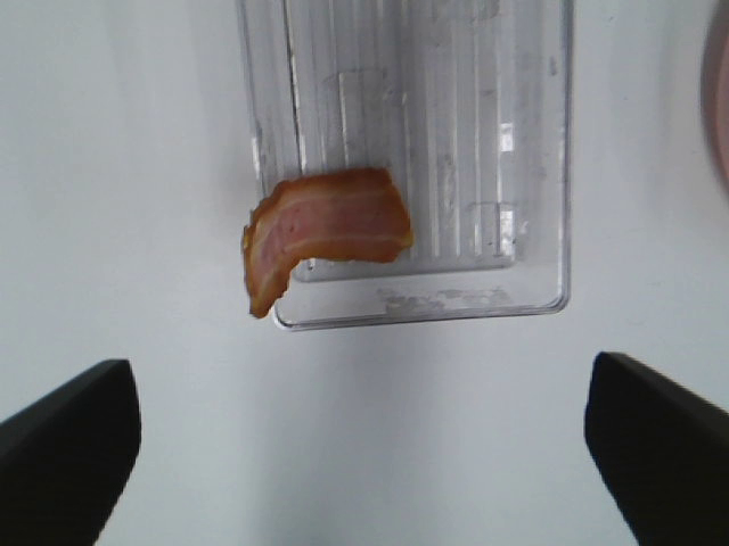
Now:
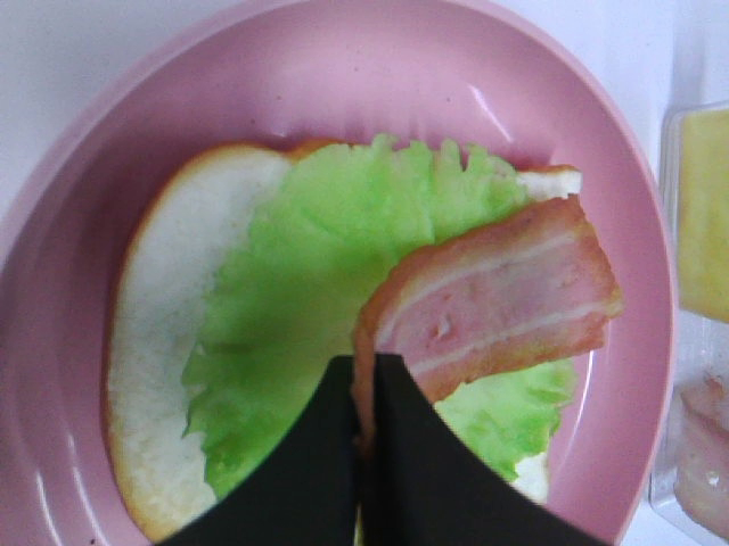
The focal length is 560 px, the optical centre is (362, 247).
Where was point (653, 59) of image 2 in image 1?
out of view
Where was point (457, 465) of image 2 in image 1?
on the gripper
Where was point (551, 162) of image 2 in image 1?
out of view
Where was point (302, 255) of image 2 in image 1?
out of view
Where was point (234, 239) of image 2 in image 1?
out of view
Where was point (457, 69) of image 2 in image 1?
out of view
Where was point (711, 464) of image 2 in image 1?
out of view
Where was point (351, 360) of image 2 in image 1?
on the gripper
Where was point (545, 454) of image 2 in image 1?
out of view
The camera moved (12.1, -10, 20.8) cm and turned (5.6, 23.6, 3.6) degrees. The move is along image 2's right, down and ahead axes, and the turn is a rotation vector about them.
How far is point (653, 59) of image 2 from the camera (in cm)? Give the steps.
In image 1: out of view, so can't triangulate
Estimated depth ≈ 22.3 cm
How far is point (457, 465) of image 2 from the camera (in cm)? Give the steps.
In image 1: it moves with the camera, so can't triangulate
Estimated depth ≈ 7.7 cm
